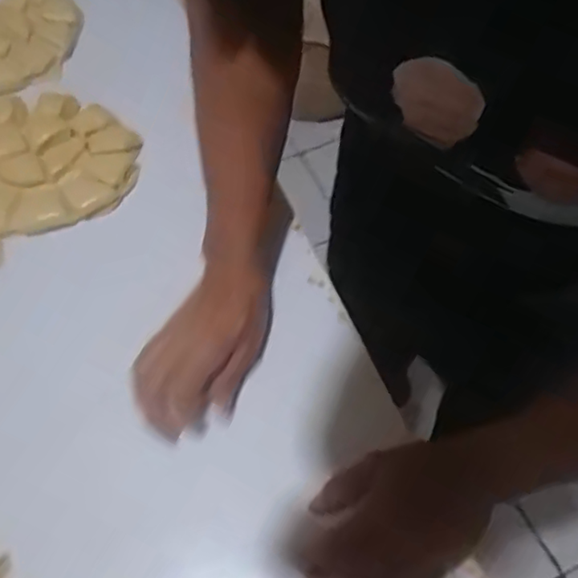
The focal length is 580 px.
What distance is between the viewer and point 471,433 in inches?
18.76

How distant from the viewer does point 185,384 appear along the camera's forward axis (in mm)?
465

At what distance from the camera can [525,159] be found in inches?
14.14

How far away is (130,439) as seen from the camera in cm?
94.3

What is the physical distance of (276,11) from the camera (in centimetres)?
44.4

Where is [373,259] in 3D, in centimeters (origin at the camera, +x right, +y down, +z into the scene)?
(7.9, -2.4, 55.6)

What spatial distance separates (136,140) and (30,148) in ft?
0.375

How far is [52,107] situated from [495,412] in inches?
22.39

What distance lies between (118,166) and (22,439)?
443 millimetres

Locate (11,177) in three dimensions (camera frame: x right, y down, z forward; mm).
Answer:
(-296, -115, 628)

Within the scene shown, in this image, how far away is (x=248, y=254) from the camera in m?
0.510

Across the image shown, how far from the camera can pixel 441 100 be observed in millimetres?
366

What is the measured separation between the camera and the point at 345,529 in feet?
1.351

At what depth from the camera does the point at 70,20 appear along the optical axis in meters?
0.738

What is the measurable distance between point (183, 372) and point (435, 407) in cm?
21.5

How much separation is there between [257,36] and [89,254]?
96.7 cm

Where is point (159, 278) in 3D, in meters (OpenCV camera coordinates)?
(-0.311, -0.018, 1.396)
